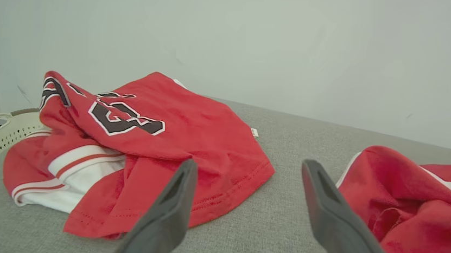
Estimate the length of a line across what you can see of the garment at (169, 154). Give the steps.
True size ≈ 23.7 cm
Endpoints: (7, 153), (266, 156)
Size in the image = √((266 - 7)² + (156 - 153)²) = 259 px
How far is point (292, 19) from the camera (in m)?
0.531
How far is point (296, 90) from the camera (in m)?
0.593
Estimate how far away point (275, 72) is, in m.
0.582
